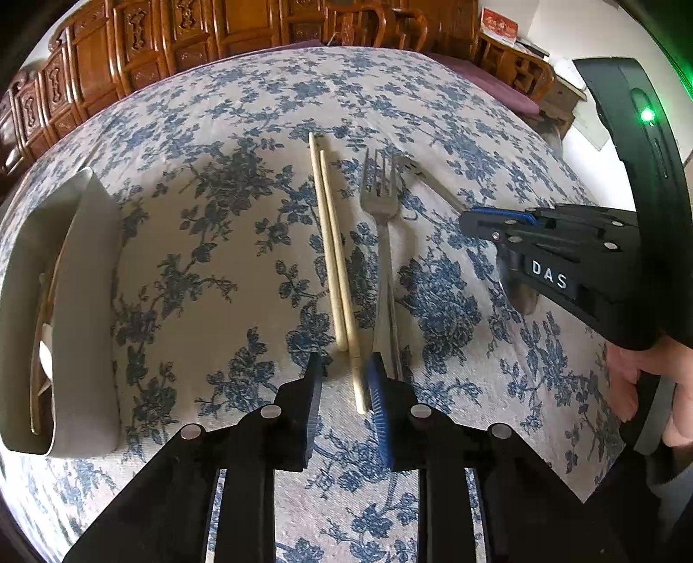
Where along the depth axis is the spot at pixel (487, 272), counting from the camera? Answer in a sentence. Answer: From the lens, the spot at pixel (487, 272) is about 162 mm away.
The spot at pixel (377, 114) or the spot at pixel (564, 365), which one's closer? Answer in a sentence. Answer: The nearer to the camera, of the spot at pixel (564, 365) and the spot at pixel (377, 114), is the spot at pixel (564, 365).
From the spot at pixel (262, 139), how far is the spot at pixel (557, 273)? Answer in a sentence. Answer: The real-world distance between the spot at pixel (262, 139) and the spot at pixel (557, 273) is approximately 240 mm.
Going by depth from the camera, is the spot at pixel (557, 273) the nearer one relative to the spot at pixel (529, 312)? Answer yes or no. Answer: yes
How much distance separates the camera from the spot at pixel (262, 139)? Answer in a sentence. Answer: The spot at pixel (262, 139) is at a depth of 204 mm.
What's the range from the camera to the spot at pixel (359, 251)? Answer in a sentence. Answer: The scene depth at the spot at pixel (359, 251) is 158 mm.
